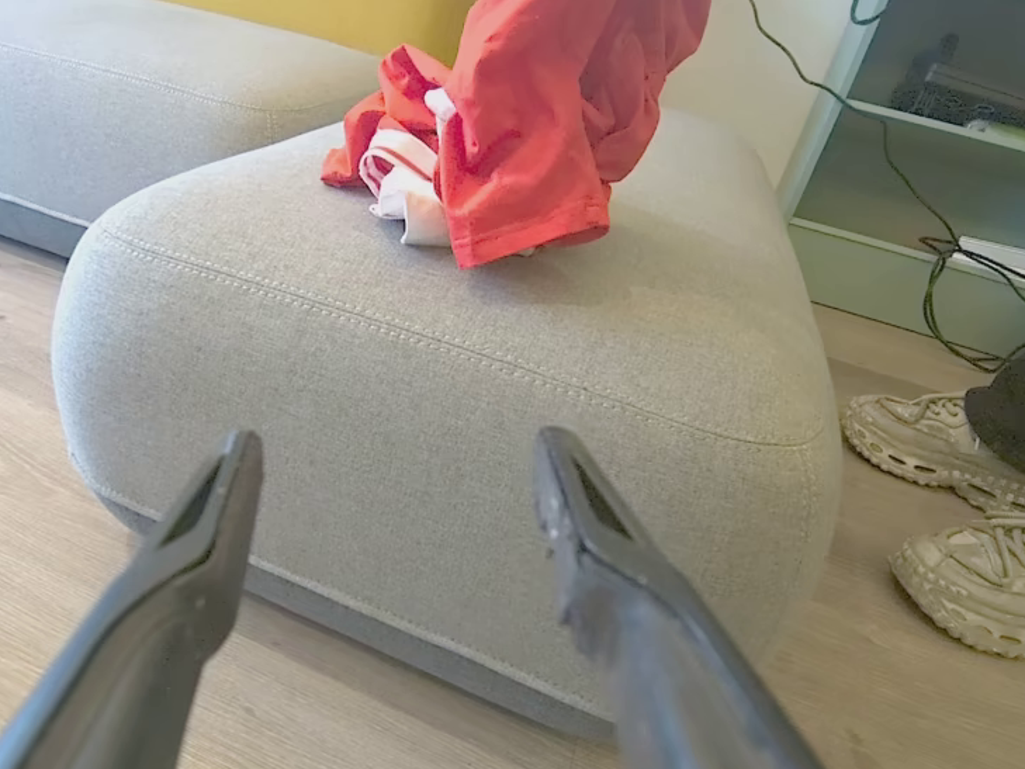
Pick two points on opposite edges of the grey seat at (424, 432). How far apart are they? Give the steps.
True span ≈ 56.1 cm
Edges: (70, 450), (835, 412)
Apparent span = sqrt((835 - 70)^2 + (450 - 412)^2) = 766 px
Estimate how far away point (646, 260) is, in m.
0.494
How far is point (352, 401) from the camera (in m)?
0.438
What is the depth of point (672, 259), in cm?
50.5
